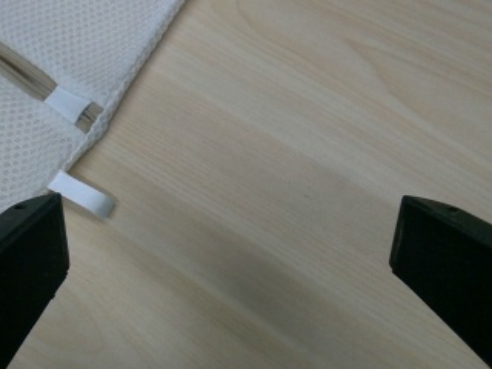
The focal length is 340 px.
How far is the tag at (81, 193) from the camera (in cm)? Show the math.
Physical size ≈ 3.3 cm
Endpoints: (54, 178), (110, 210)
Apparent size = sqrt((110 - 54)^2 + (210 - 178)^2) = 64 px
Distance = focal length * physical size / apparent size = 340 * 3.3 / 64 = 17.5 cm
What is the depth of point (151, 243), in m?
0.16
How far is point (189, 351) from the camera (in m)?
0.15
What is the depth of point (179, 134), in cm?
17.4
